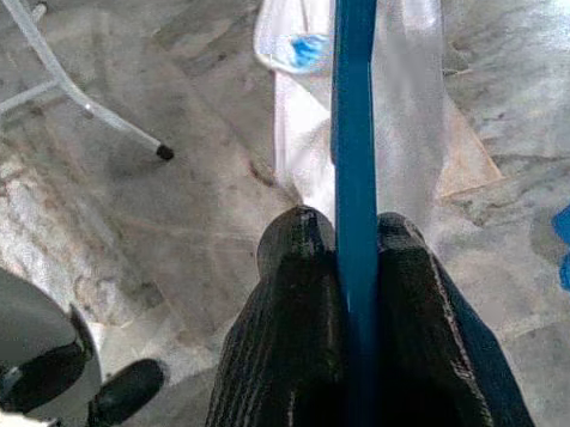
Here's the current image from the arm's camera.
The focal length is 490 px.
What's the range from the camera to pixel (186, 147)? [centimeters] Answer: Roughly 102cm from the viewpoint.
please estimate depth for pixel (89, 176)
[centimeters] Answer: Estimated at 100cm.
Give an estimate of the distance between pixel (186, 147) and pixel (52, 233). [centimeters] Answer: Looks like 30cm.
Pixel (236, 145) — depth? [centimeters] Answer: Roughly 102cm from the viewpoint.
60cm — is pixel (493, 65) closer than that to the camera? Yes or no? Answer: no
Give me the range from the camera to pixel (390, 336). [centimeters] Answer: It's roughly 6cm from the lens.
